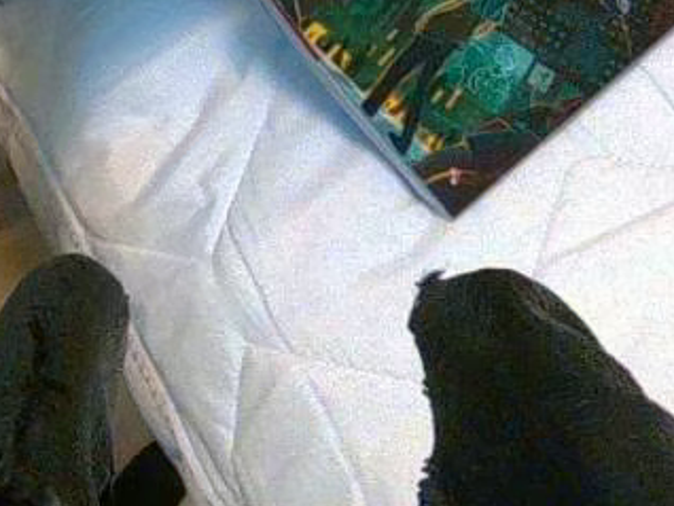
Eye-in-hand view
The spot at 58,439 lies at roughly 0.069 m from the camera.
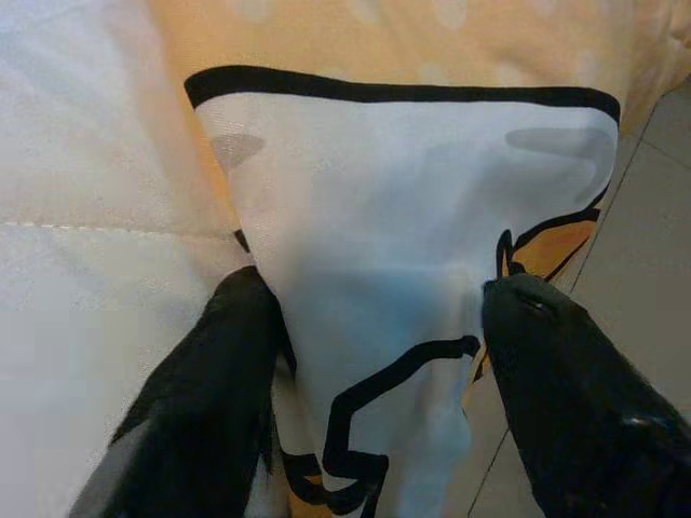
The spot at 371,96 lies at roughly 0.092 m from the camera.
